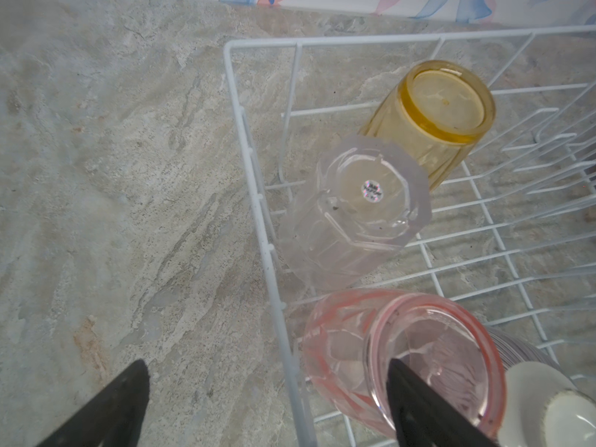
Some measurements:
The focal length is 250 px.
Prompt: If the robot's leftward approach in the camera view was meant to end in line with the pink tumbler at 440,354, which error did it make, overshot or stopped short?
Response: overshot

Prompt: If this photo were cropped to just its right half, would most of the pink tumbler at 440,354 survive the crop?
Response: yes

